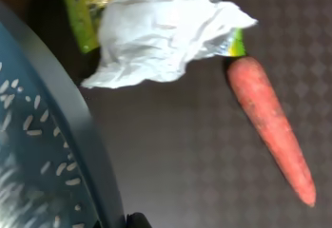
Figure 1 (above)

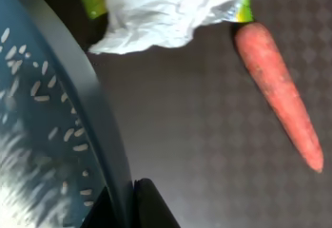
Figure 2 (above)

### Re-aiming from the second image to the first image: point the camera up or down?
up

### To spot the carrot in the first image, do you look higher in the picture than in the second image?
no

